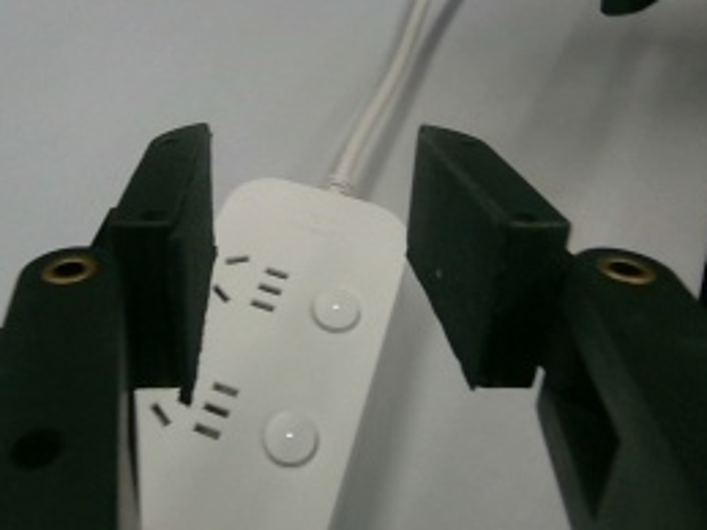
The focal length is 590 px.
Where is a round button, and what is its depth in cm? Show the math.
Location: (290, 430)
Opposite edges: (266, 439), (318, 439)
Apparent size = 318 − 266 = 52 px
Physical size ≈ 1.4 cm
Distance from the camera = focal length × physical size / apparent size = 590 × 1.4 / 52 = 15.9 cm
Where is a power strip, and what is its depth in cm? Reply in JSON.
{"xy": [247, 454], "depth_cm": 16.2}
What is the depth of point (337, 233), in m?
0.207
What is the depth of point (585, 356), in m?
0.069
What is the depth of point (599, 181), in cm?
25.8
